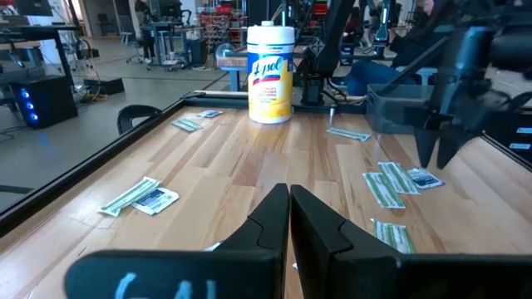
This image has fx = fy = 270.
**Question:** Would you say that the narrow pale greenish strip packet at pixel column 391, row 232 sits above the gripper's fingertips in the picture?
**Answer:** No

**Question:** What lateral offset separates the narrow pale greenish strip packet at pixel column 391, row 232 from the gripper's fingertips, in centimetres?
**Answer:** Right: 13.7 cm

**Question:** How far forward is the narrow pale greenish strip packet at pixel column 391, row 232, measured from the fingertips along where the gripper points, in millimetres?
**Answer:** Approx. 174 mm

